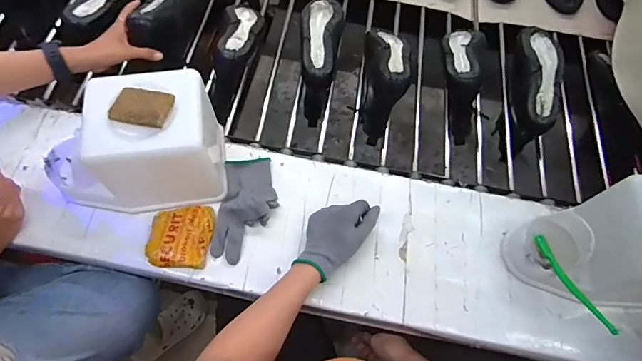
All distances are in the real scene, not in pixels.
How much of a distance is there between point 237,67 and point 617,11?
2.573 feet

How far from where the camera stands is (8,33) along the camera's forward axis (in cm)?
80.4

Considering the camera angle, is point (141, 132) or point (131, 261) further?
point (131, 261)

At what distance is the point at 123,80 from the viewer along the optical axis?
516 mm

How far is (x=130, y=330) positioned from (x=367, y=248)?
37.7 centimetres

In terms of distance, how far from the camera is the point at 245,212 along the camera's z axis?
60.1 cm

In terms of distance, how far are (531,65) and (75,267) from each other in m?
0.856

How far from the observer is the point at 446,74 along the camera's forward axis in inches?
27.45

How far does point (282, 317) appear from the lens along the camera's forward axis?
485mm

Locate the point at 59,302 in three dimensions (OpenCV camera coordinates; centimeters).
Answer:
(-38.4, 18.0, 58.6)

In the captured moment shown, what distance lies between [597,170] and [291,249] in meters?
0.574

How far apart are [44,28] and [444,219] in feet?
2.848

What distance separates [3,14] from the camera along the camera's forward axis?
2.526ft

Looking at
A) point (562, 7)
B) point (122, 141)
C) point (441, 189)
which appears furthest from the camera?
point (562, 7)

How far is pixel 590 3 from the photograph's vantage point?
888 millimetres

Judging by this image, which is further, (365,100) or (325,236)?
(365,100)

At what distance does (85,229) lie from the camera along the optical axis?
0.602m

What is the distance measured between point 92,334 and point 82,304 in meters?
0.046

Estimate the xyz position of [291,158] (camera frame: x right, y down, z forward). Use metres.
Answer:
(-0.050, -0.036, 0.669)

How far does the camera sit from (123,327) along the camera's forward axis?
59.6 centimetres

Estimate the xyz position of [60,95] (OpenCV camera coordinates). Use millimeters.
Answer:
(-480, -158, 738)

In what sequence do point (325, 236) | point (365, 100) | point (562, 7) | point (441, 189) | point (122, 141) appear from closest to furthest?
point (122, 141)
point (325, 236)
point (441, 189)
point (365, 100)
point (562, 7)

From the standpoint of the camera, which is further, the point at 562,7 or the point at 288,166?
the point at 562,7
